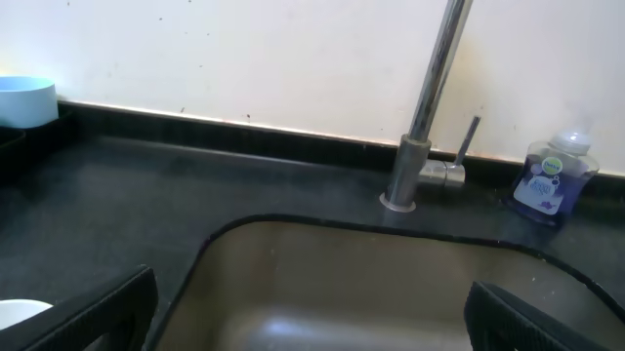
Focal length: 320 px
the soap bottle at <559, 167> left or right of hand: Right.
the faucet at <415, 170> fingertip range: 0.28 meters.
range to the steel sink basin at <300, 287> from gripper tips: 0.19 meters.
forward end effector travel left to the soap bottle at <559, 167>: 0.26 meters.
